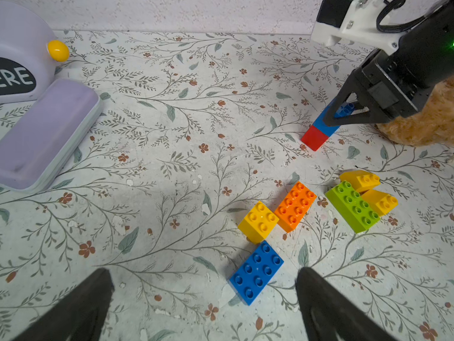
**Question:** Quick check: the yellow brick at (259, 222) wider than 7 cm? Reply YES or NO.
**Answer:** NO

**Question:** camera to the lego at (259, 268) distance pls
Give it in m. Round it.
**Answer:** 0.23 m

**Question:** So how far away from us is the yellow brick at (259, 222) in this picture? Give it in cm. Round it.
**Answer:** 24 cm

